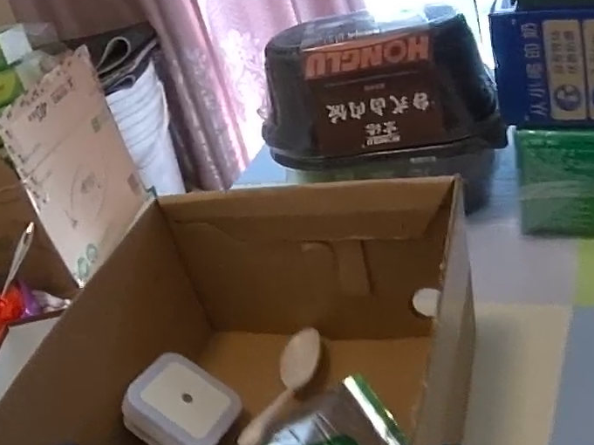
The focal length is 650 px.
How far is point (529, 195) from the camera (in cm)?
46.8
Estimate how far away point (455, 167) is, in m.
0.50
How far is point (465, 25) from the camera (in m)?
0.46
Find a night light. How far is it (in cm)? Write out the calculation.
Position in the image: (180, 401)
Edge pixels: (137, 377), (222, 441)
Apparent span = sqrt((222 - 137)^2 + (441 - 377)^2) = 106 px
Physical span: about 6.7 cm
Distance from the camera = focal length * physical span / apparent span = 650 * 6.7 / 106 = 41.1 cm
